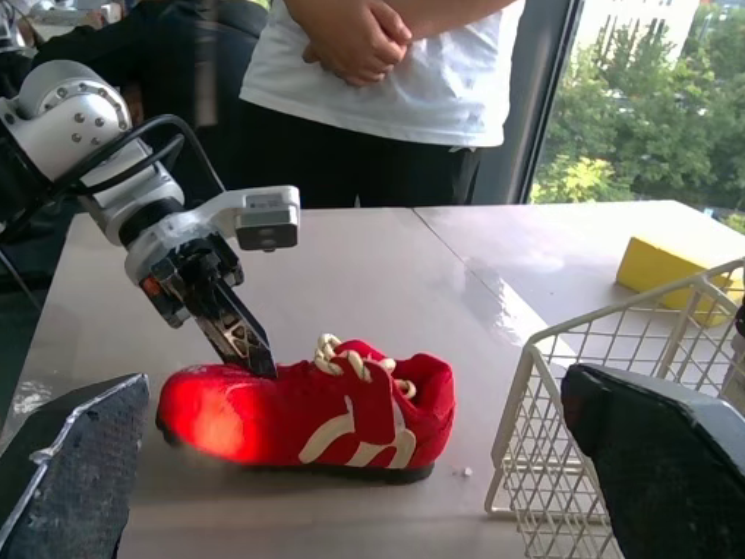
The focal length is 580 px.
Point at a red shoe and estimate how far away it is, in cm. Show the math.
Location: (335, 413)
Edge pixels: (165, 385), (452, 420)
Size in pixels = √((452 − 165)² + (420 − 385)²) = 289 px
True size ≈ 15.1 cm
Depth = focal length × true size ÷ size in pixels = 580 × 15.1 ÷ 289 = 30.3 cm
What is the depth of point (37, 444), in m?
0.071
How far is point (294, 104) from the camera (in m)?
0.732
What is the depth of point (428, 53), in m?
0.702
